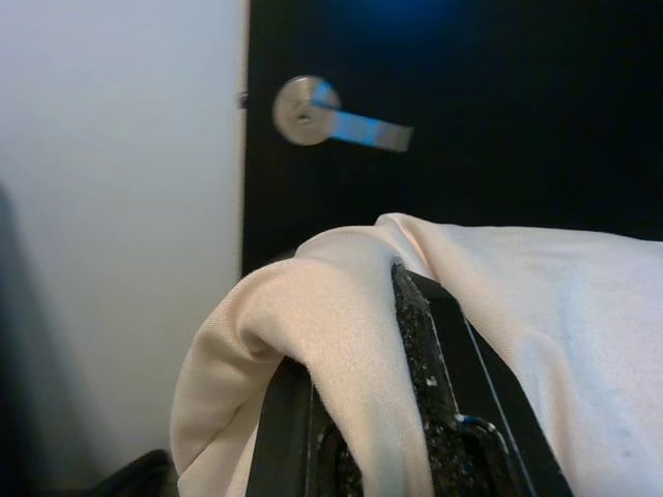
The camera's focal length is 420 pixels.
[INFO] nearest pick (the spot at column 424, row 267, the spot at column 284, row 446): the spot at column 284, row 446
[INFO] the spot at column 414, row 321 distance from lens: 3 in
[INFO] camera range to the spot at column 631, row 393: 3 in
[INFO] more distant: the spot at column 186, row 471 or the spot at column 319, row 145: the spot at column 319, row 145
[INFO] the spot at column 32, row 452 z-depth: 35 in
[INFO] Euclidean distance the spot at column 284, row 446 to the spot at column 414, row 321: 1 in
